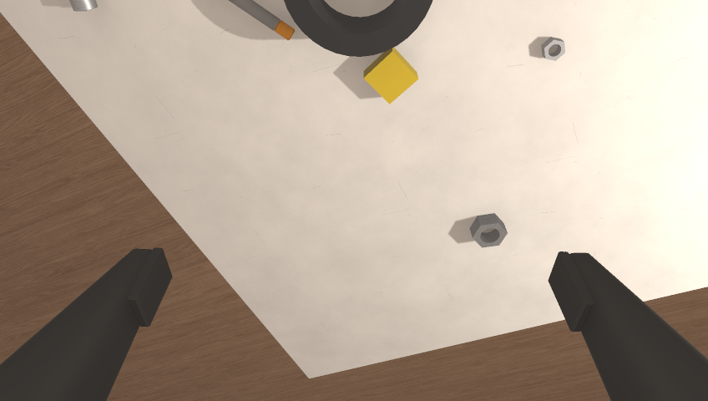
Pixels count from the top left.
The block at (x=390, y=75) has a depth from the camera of 38.2 centimeters.
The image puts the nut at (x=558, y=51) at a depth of 37.8 centimeters.
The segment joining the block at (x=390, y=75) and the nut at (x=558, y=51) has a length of 14.2 centimeters.
